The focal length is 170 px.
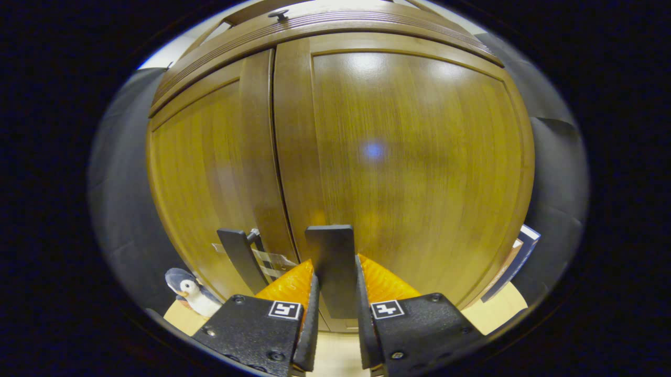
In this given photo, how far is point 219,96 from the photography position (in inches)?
4.34

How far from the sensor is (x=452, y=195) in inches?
4.70

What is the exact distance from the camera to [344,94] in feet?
0.335

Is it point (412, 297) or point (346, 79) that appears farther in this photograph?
point (346, 79)

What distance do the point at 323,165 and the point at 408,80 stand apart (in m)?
0.103

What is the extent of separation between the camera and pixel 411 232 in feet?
0.441

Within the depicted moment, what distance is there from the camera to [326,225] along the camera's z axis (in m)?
0.108

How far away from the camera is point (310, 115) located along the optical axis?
10.9 cm

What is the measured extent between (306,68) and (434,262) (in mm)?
239

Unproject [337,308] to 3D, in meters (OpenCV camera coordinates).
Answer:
(0.001, 0.125, 0.124)

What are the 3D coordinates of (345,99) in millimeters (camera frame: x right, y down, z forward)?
(7, -76, 104)

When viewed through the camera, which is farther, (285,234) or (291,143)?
(285,234)

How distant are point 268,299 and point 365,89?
0.538 ft

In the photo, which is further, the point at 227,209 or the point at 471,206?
the point at 227,209

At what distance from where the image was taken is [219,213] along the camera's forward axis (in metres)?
0.154

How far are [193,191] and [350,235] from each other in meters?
0.193

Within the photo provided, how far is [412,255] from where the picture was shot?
0.471ft
